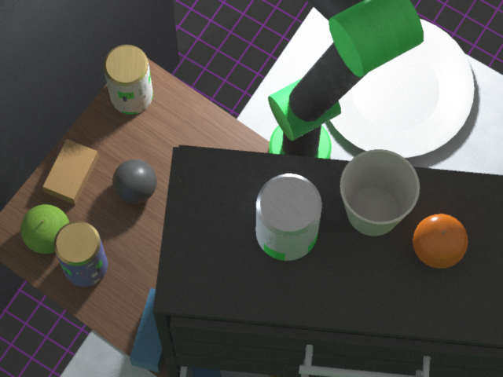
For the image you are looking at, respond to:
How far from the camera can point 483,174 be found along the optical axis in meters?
1.821

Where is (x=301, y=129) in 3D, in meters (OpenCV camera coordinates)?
(0.069, -0.082, 2.073)

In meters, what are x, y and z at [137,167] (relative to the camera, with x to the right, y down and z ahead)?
(-0.169, -0.031, 2.208)

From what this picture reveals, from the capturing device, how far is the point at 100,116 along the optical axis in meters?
2.303

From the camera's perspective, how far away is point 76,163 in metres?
2.249

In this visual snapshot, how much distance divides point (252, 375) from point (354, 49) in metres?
0.640

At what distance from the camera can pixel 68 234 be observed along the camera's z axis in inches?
83.25

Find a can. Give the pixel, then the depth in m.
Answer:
(81, 254), 2.105 m

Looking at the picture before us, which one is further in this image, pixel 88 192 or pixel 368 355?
pixel 88 192

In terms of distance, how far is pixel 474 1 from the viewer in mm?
3220

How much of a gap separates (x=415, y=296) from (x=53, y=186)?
2.259 ft

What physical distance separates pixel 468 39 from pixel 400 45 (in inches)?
64.04

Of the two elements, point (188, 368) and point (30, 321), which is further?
point (30, 321)

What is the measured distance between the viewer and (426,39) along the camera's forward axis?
91.92 inches

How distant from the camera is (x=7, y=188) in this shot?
261.6 centimetres

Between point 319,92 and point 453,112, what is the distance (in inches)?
18.69

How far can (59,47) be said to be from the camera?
8.090ft

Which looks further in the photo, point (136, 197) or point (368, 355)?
point (136, 197)
